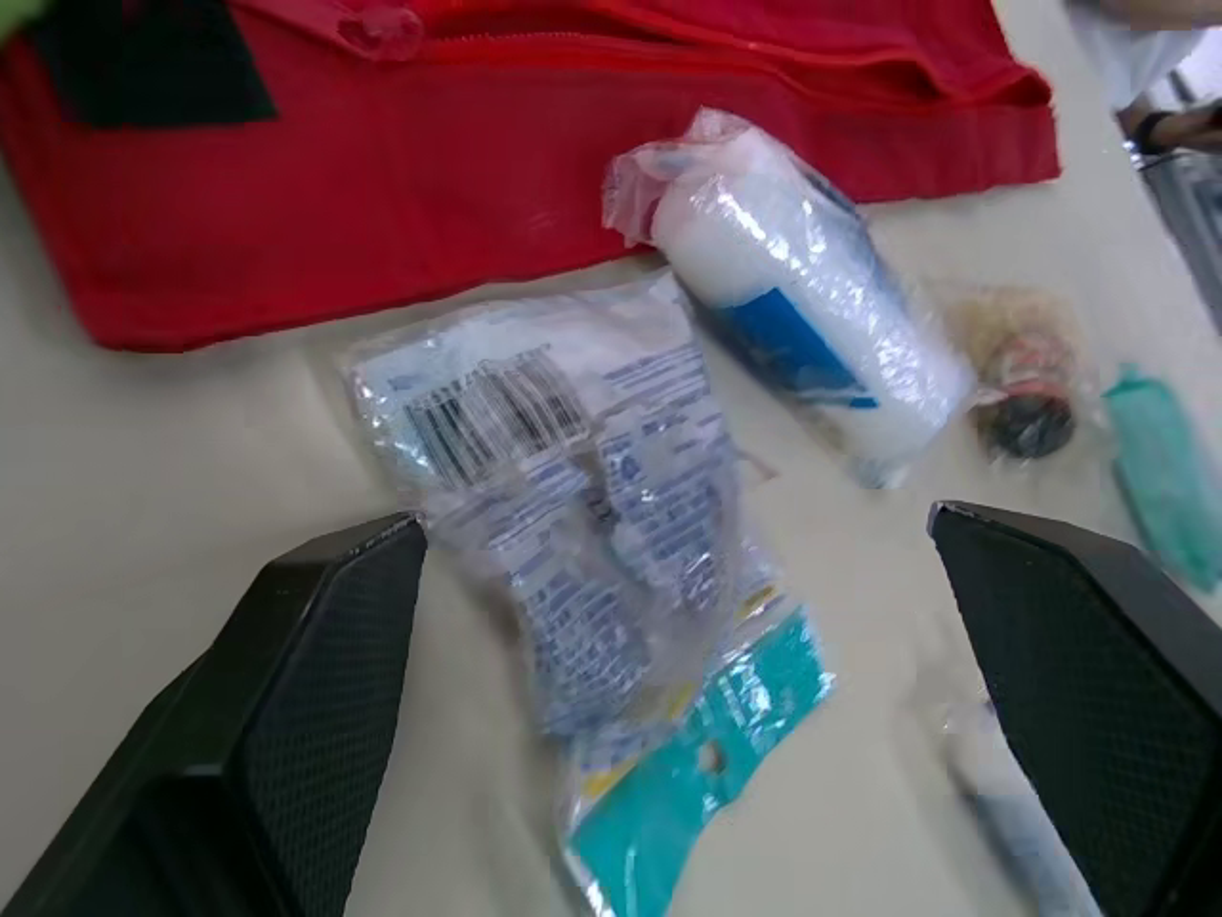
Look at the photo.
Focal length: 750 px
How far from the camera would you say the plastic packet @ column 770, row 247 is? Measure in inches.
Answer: 5.7 inches or so.
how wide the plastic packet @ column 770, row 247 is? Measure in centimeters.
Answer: Around 3.7 centimeters across.
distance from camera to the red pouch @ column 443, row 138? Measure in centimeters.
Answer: 11.9 centimeters.
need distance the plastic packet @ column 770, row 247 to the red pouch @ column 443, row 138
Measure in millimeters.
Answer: Just about 64 millimeters.
